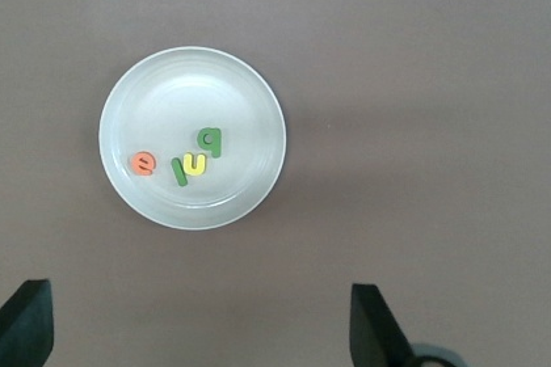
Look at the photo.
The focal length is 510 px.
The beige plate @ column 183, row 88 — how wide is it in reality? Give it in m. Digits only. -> 0.198
